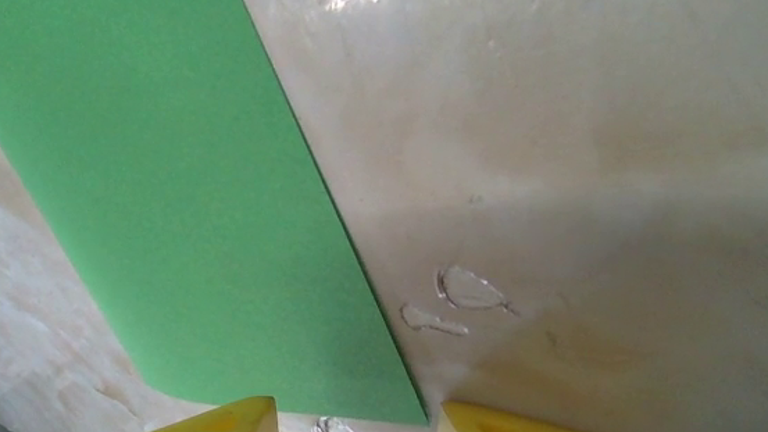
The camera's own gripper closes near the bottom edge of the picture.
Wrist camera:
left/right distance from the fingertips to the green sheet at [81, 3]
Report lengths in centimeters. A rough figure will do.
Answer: left by 5 centimeters
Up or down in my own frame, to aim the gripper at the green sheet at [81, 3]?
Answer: up
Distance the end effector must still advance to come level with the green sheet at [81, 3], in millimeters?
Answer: 30 millimeters
